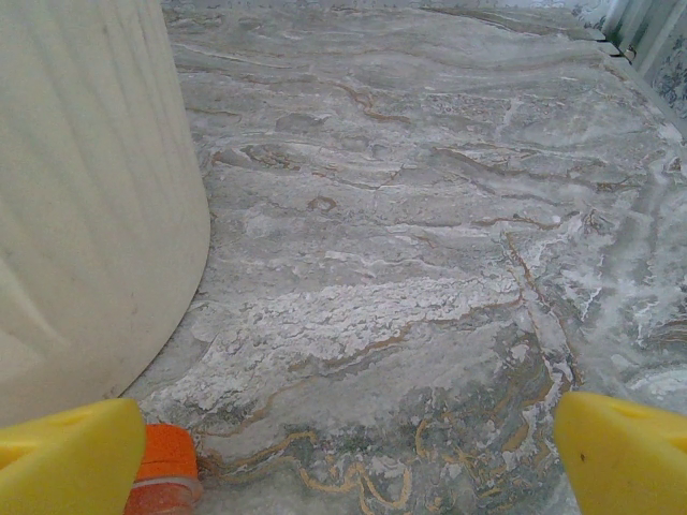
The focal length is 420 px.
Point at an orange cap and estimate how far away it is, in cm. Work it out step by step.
Position in the image: (170, 451)
Edges: (164, 424), (167, 477)
Size in the image = √((167 - 164)² + (477 - 424)²) = 53 px
Physical size ≈ 1.5 cm
Distance = focal length × physical size / size in the image = 420 × 1.5 / 53 = 11.9 cm
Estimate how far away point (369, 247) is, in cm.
20.7
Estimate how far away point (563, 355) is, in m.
0.171
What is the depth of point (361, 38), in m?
0.351
